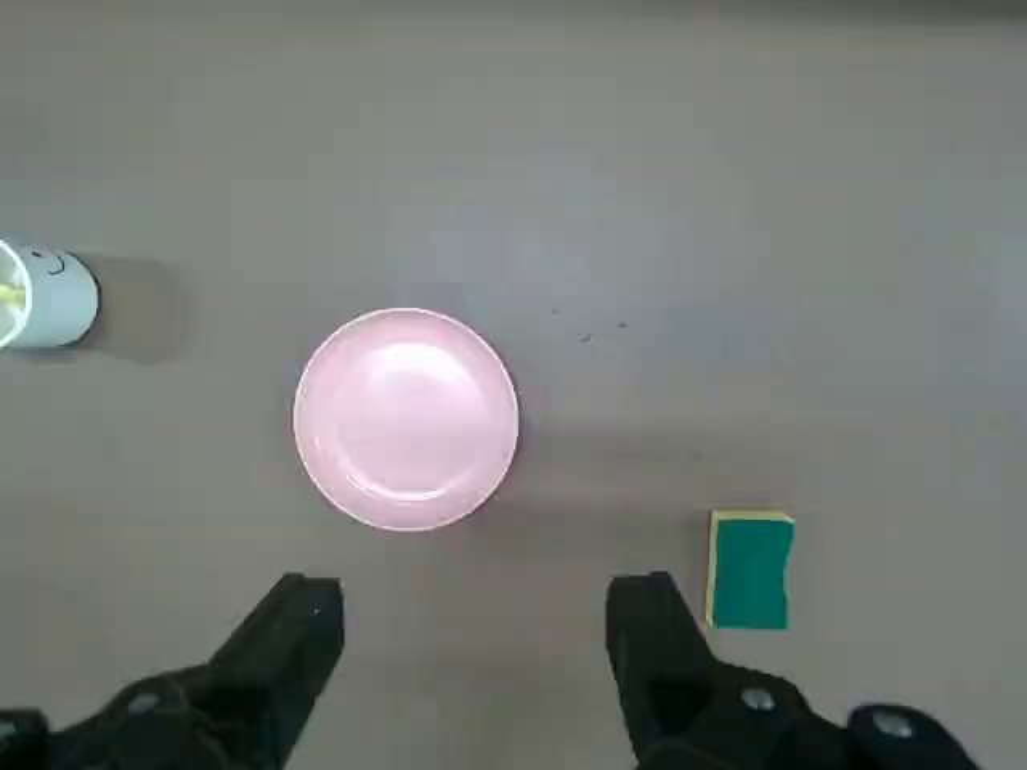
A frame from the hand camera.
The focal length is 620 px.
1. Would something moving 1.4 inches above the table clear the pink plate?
Yes.
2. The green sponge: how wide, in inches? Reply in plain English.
2.6 inches or so.
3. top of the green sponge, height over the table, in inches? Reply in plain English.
It reaches 1.1 inches.
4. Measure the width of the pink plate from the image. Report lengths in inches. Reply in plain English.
About 7.9 inches, judging by the image.
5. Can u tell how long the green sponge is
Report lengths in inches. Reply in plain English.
It measures roughly 4.1 inches.
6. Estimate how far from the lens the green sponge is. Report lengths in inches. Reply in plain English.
About 21.5 inches from the camera.
